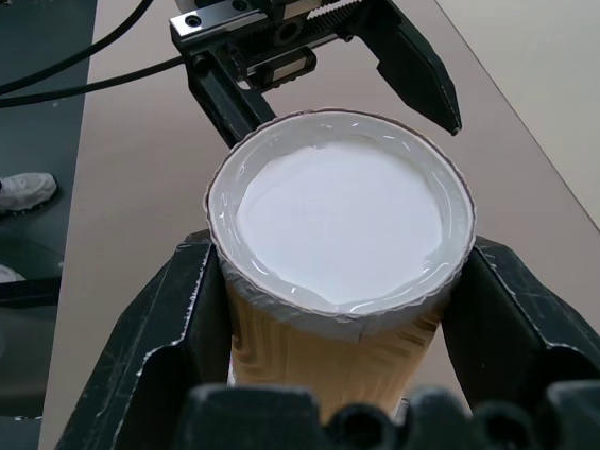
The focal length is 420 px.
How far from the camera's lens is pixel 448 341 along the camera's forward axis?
0.09m

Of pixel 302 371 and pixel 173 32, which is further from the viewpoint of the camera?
pixel 173 32

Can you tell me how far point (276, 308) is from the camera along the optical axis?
2.83 inches

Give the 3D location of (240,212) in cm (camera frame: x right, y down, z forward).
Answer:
(-1.2, -0.2, 8.5)

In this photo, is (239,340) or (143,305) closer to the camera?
(143,305)

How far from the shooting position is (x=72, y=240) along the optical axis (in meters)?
0.28

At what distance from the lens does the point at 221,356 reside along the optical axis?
0.08m

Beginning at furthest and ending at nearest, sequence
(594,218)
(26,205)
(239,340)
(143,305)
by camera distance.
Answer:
(26,205) > (594,218) > (239,340) > (143,305)

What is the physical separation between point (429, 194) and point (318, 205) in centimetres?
2.3

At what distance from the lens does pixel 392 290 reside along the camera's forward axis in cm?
7.2

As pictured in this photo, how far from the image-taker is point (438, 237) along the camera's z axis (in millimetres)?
80

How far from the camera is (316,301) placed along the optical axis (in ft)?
0.23

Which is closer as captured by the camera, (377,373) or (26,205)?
(377,373)

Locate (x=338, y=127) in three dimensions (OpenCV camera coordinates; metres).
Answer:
(0.009, -0.022, 0.094)

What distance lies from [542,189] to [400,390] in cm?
31.2

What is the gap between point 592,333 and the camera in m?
0.06

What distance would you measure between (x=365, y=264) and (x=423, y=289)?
1.1 centimetres

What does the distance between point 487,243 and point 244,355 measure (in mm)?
56

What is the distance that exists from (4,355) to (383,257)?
1.352ft

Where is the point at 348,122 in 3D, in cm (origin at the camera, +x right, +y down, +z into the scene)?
(1.1, -2.3, 9.4)

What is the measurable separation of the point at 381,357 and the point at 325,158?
0.139 feet

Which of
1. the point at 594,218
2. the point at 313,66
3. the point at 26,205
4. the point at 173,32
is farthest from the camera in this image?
the point at 26,205

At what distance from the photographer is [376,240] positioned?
0.08 m
